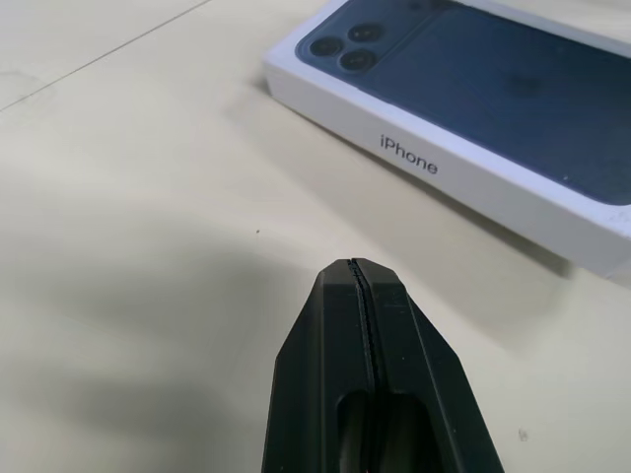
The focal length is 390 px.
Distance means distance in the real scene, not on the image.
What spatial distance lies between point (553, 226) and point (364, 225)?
0.063 metres

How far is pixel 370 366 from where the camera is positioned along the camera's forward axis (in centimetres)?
6.1

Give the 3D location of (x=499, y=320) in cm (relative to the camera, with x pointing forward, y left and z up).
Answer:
(13.3, -6.4, -2.9)

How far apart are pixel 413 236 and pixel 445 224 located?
0.047 ft

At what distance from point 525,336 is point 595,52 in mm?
106

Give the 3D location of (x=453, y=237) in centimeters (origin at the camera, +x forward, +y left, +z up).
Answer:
(14.8, -5.3, 0.0)

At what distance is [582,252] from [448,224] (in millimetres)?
45

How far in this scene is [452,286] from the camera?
0.453 feet

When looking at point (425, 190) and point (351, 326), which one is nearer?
point (351, 326)

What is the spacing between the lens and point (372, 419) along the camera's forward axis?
60 mm

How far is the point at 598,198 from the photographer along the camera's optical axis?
0.367 feet

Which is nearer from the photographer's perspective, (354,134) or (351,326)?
(351,326)

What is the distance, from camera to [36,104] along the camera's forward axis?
177mm

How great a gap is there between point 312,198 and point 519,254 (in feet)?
0.268

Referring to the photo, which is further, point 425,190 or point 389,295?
point 425,190

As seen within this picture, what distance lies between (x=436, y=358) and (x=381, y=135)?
10.5 centimetres

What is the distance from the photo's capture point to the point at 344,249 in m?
0.144

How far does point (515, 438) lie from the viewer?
114 mm

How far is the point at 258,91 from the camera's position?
18.2 cm

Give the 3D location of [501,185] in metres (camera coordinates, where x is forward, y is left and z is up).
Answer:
(0.124, -0.060, 0.017)

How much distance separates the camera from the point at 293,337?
0.229 ft
